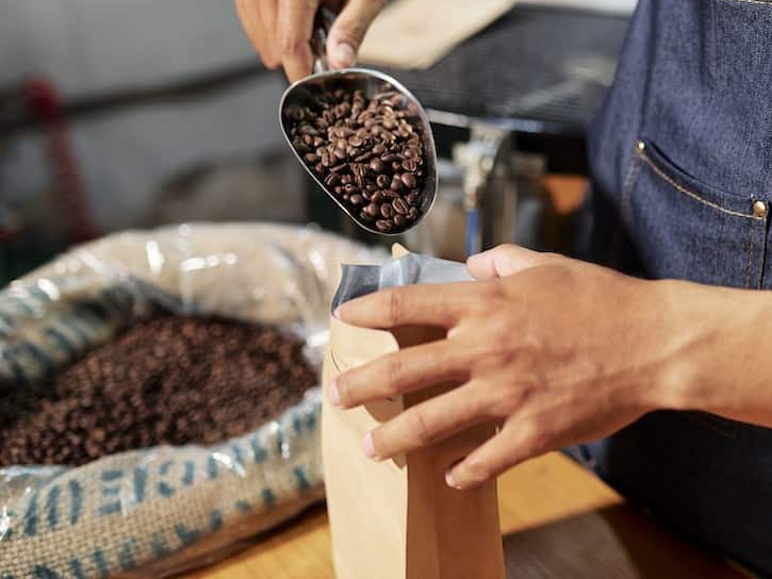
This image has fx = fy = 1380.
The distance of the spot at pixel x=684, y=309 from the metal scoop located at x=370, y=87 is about 253 millimeters.
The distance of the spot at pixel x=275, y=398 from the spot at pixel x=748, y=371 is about 361 millimeters.
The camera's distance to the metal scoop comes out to 741 millimeters.
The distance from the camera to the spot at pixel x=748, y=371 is 566 millimeters.
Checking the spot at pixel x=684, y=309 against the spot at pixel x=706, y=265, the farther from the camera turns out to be the spot at pixel x=706, y=265.
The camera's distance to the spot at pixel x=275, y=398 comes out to 829 millimeters.
